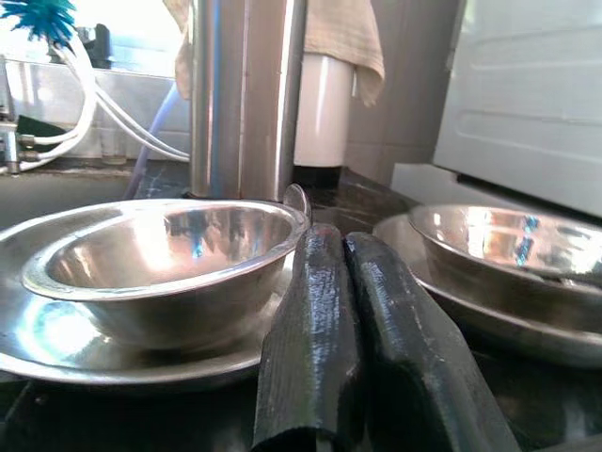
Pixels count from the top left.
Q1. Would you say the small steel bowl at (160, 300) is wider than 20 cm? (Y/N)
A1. N

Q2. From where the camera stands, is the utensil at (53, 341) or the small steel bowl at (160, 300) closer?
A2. Should be the small steel bowl.

